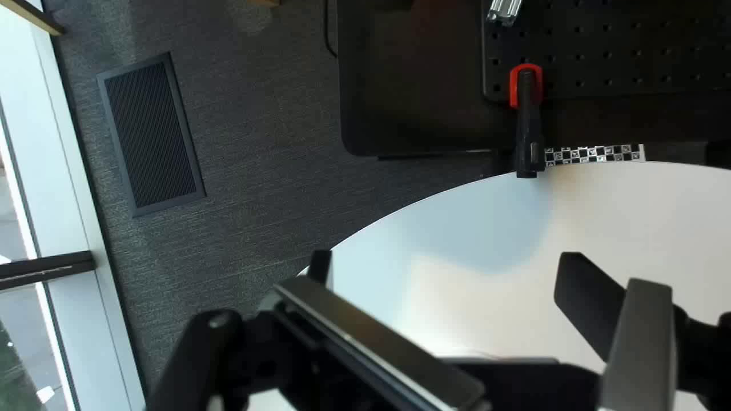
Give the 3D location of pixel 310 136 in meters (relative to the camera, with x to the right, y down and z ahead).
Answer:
(-0.172, -0.219, 1.280)

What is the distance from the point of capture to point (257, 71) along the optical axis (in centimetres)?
130.4

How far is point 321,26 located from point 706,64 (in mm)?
1087

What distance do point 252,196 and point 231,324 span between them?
125.6 cm

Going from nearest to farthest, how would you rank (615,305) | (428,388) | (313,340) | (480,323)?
(428,388) < (313,340) < (615,305) < (480,323)

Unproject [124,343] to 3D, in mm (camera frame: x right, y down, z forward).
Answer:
(-800, 447, 1381)

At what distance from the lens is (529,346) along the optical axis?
16.66 inches

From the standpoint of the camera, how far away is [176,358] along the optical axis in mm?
88

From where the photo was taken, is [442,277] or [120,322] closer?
[442,277]

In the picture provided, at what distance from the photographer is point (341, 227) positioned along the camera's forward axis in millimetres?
1277

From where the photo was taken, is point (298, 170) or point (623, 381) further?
point (298, 170)

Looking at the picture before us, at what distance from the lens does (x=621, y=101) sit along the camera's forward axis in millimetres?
396

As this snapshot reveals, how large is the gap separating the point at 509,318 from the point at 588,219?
12.5 centimetres

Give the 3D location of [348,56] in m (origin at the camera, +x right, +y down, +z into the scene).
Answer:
(-0.019, -0.154, 0.426)

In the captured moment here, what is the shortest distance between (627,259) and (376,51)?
0.321m

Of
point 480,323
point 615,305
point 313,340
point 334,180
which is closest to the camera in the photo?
point 313,340

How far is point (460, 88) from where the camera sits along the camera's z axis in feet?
1.353

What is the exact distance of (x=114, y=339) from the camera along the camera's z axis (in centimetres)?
138.2

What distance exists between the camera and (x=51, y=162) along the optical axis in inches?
54.34

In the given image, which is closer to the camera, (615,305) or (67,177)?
(615,305)

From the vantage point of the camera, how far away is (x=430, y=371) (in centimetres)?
7.9

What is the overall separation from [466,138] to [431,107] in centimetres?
4.7

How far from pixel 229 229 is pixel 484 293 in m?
1.058
